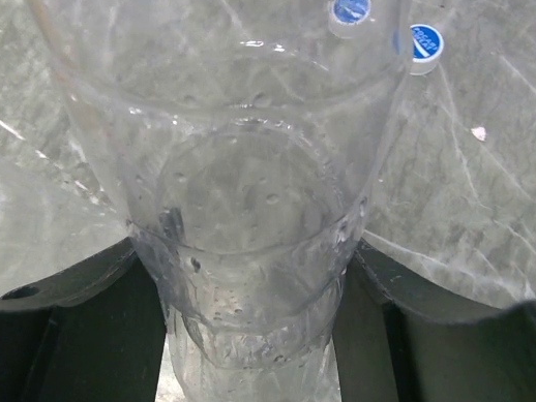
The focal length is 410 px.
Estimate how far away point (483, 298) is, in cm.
22.1
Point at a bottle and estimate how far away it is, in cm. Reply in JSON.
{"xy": [231, 57], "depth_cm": 28.1}
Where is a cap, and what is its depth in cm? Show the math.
Position in the image: (428, 40)
Endpoints: (427, 25), (427, 73)
Span in the image = 73 - 25 = 48 px
Real span ≈ 3.1 cm
Depth = focal length * real span / span in the image = 410 * 3.1 / 48 = 26.5 cm
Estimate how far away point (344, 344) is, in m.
0.112
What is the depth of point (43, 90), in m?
0.297
